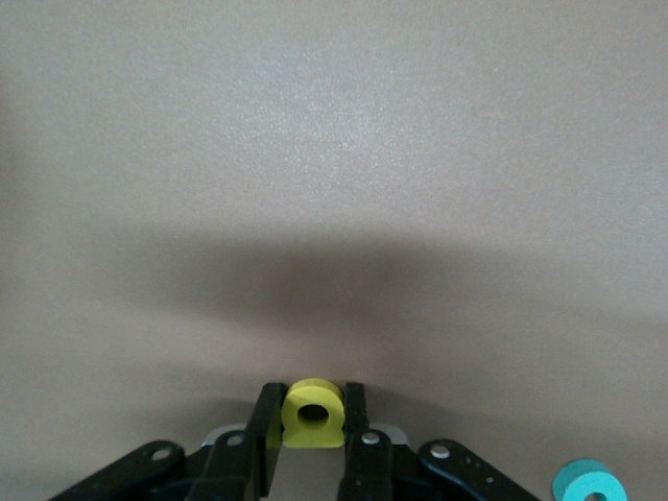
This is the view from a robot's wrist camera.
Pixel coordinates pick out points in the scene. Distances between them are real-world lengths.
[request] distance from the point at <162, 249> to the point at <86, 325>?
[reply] It comes to 42 mm.
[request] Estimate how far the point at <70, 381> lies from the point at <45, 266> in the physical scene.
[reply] Roughly 46 mm.
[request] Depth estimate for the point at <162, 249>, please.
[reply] Looks like 149 mm.
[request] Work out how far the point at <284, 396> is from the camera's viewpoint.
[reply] I'd estimate 154 mm.
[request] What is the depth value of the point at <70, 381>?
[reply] I'd say 156 mm.
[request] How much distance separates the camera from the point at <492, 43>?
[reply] The depth is 139 mm.
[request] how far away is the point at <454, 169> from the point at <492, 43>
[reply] About 45 mm.
